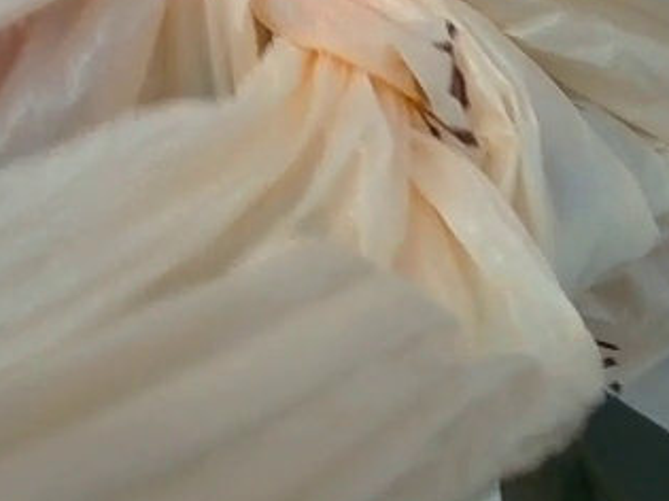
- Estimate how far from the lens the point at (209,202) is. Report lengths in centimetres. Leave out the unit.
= 10.0
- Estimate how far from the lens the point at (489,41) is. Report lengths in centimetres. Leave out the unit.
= 11.4
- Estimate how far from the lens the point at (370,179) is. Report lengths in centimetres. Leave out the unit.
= 10.5
